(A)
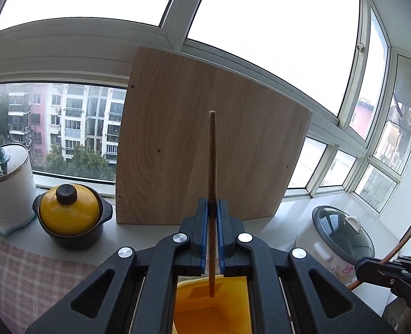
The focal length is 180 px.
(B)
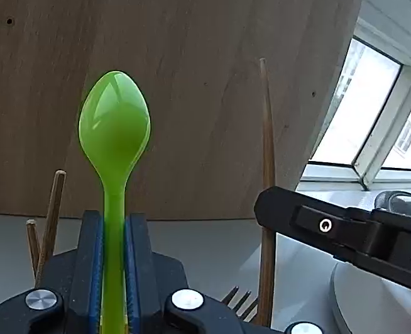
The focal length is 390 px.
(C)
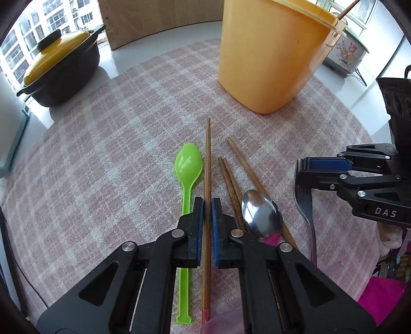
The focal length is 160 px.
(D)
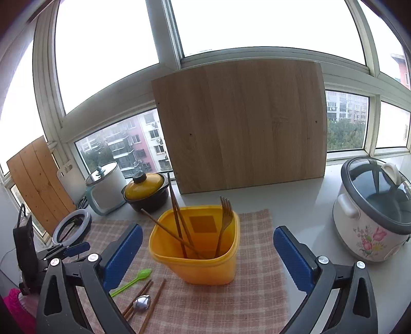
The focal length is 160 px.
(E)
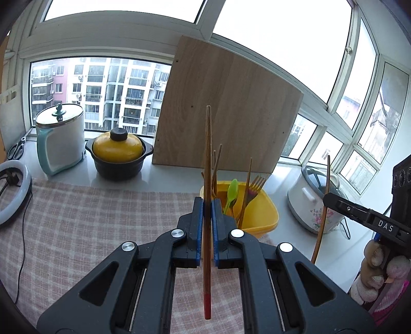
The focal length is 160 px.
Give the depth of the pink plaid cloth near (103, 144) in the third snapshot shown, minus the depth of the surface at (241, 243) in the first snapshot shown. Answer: 6.9 cm.
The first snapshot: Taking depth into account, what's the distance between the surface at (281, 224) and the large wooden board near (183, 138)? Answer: Around 48.5 cm.
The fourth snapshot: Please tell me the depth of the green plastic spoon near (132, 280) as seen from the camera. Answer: Around 30.1 cm.
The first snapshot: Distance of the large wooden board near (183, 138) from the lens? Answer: Around 37.4 cm.
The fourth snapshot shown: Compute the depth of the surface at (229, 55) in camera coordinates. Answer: Around 40.2 cm.
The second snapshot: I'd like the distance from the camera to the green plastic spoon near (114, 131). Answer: Around 12.5 cm.
